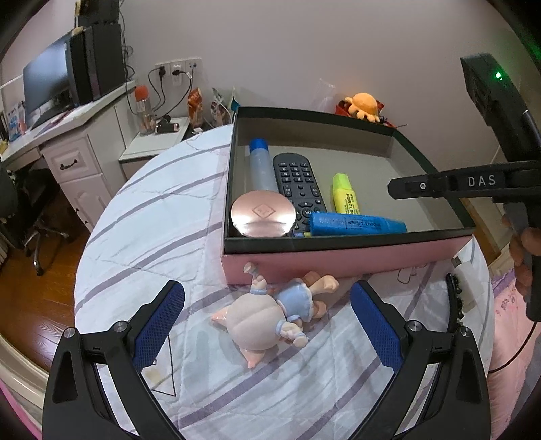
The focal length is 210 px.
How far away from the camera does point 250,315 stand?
0.370 feet

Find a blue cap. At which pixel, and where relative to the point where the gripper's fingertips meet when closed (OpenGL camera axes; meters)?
(258, 145), offset (-0.008, 0.131, -0.117)

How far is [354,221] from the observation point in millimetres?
169

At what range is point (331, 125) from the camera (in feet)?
0.95

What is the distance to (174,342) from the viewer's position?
119 millimetres

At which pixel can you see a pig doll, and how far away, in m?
(267, 315), 0.114 m

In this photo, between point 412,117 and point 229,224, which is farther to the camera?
point 412,117

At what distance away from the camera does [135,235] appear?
0.17 metres

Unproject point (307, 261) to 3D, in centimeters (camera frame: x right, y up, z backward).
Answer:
(2.8, -2.6, -13.7)

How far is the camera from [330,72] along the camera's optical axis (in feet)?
2.87

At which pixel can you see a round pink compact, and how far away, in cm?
(262, 217), 13.7 cm

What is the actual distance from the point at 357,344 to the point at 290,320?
6.1 cm

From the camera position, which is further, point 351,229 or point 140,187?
point 140,187

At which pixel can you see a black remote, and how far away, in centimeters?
(298, 184), 21.4 centimeters

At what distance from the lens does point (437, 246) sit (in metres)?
0.15

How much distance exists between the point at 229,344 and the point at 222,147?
0.26m

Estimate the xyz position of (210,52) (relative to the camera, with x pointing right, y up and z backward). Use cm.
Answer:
(-27.0, 83.3, -74.7)

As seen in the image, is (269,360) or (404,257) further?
(404,257)

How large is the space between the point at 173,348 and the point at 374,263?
169 mm

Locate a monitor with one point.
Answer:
(51, 85)

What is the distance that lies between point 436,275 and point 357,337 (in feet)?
0.42

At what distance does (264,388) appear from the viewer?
0.11 meters

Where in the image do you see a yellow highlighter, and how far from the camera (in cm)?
(344, 198), 20.9 cm
